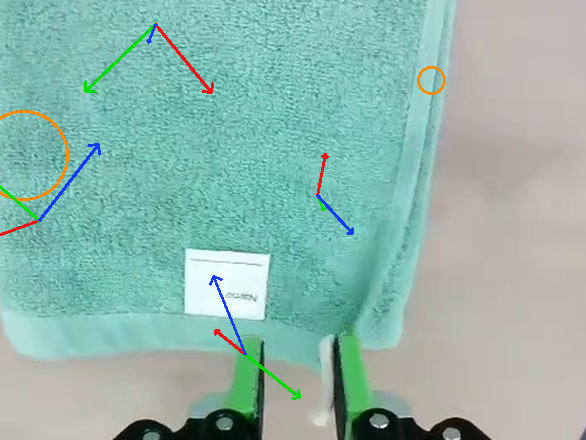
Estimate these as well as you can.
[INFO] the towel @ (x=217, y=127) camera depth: 6.5 in
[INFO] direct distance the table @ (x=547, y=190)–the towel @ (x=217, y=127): 5.5 in
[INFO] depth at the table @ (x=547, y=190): 7.0 in
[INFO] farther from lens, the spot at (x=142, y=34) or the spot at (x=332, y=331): the spot at (x=332, y=331)
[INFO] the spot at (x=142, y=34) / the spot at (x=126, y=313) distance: 4.5 in
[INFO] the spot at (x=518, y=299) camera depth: 7.7 in
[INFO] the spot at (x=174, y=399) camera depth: 8.0 in
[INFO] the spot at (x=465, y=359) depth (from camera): 8.1 in
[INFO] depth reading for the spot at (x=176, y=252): 7.1 in
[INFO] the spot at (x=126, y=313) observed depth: 7.4 in
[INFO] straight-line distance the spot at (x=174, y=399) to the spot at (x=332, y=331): 3.3 in
